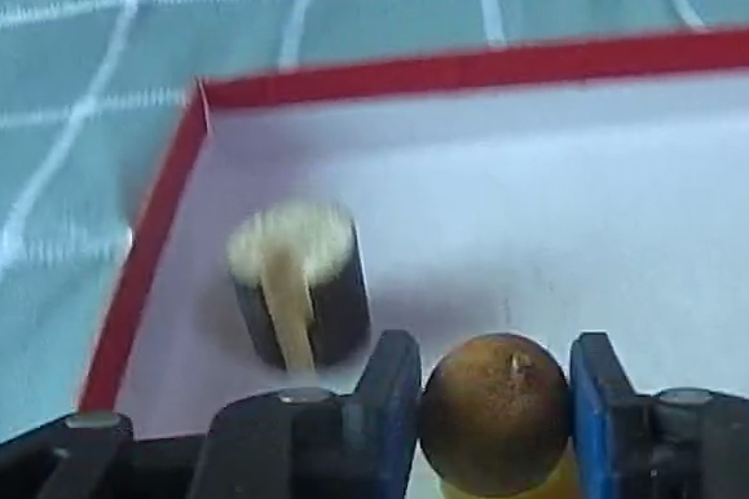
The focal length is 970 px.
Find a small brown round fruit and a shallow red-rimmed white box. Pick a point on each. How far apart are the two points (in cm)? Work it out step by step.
Small brown round fruit: pixel (494, 411), depth ≈ 12.7 cm
Shallow red-rimmed white box: pixel (644, 190), depth ≈ 30.8 cm
Gap across the image ≈ 5.0 cm
Depth gap = 30.8 - 12.7 = 18.1 cm
Total distance = √(gap across the image² + depth gap²) = √(5.0² + 18.1²) = 18.8 cm
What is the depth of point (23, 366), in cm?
24.8
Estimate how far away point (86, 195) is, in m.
0.322
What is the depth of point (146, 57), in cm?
41.8
